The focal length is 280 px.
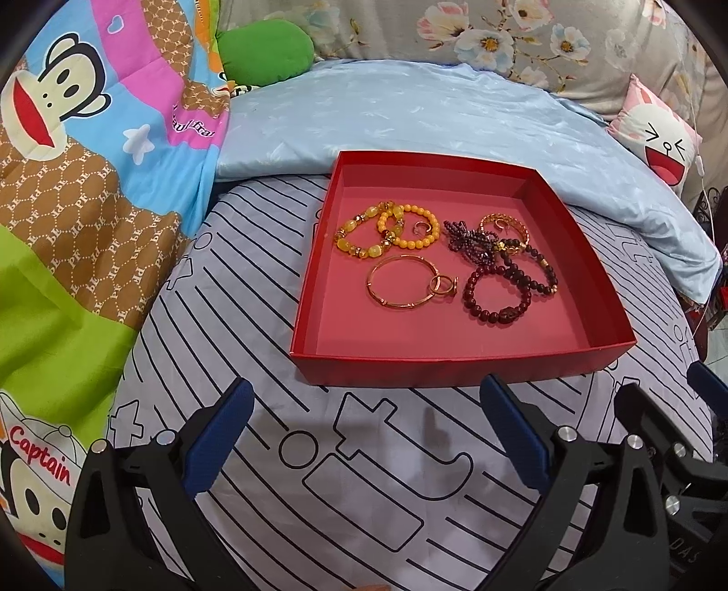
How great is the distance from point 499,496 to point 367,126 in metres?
0.44

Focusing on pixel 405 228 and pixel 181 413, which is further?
pixel 405 228

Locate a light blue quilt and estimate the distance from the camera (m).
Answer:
[432,118], 0.383 m

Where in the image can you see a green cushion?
(266,50)

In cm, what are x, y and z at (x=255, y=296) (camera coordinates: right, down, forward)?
(-9.1, 0.0, 22.4)

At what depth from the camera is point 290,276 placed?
9.29 inches

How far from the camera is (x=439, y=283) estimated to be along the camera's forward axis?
0.22 meters

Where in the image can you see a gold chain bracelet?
(505, 225)

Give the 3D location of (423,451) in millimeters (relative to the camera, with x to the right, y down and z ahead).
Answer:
(37, 96, 152)

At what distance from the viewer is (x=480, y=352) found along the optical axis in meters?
0.19

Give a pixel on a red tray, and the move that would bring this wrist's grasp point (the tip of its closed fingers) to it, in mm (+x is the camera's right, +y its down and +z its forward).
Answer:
(460,362), offset (50, 0, 6)

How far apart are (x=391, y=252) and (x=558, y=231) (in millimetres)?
181

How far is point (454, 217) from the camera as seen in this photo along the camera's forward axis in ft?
0.91

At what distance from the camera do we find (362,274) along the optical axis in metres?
0.23

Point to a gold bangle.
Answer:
[401, 284]

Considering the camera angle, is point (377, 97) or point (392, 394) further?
point (377, 97)

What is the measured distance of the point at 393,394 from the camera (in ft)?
0.57

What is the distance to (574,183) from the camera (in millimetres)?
289

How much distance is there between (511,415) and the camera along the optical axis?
3.21 inches

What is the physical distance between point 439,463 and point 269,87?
0.89 metres

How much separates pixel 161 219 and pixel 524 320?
1.284 ft

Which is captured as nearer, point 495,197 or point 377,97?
point 495,197

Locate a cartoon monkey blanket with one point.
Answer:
(91, 159)
